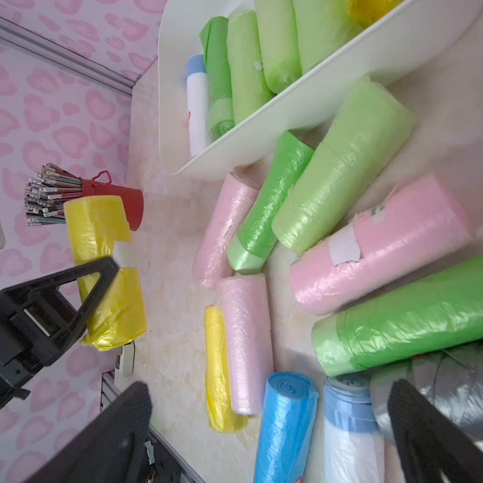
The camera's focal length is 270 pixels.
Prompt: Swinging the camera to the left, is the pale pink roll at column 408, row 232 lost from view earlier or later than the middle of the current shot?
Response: earlier

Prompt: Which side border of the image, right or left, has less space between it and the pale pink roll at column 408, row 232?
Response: right

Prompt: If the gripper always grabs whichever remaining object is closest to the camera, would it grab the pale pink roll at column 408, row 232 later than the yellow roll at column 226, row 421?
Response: no

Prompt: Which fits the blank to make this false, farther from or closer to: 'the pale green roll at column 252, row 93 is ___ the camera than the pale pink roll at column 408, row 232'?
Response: closer to

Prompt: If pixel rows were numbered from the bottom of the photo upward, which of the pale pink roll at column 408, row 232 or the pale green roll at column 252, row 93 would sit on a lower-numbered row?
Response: the pale pink roll

